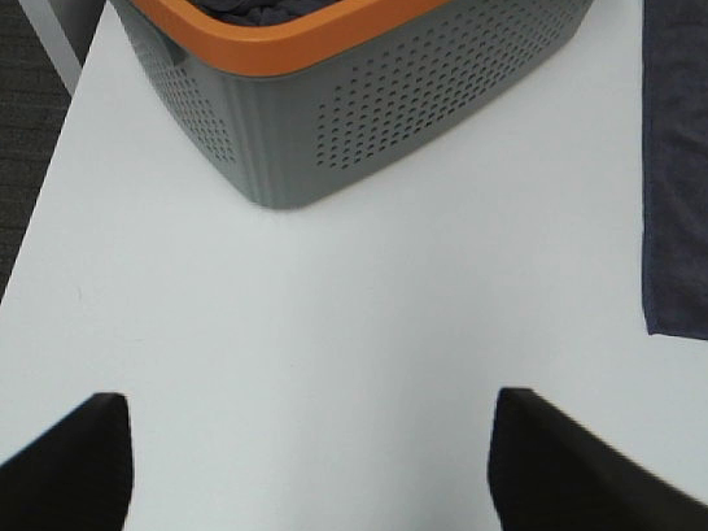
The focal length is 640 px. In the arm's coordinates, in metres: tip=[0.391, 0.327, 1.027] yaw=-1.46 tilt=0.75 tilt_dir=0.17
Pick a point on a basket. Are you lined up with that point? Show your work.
Basket: at (301, 107)
Spot straight below the gripper: (321, 498)
Offset right in the image ~ -0.011 m
Offset up in the image ~ 0.202 m
Image right, in the arm's axes = (cos(yaw), sin(yaw)) = (cos(-1.46), sin(-1.46)) = (0.111, -0.994)
Image up, in the arm's axes = (-sin(yaw), cos(yaw)) = (0.994, 0.111)
Move = offset right * image right + offset up * image up = -0.011 * (0.111, -0.994) + 0.202 * (0.994, 0.111) = (0.200, 0.033) m
Target = tip + move = (0.391, 0.327) + (0.200, 0.033) = (0.591, 0.360) m
Distance to move = sqrt(0.200**2 + 0.033**2) = 0.203 m
Lined up (within 0.02 m)? 0.203 >= 0.02, so no
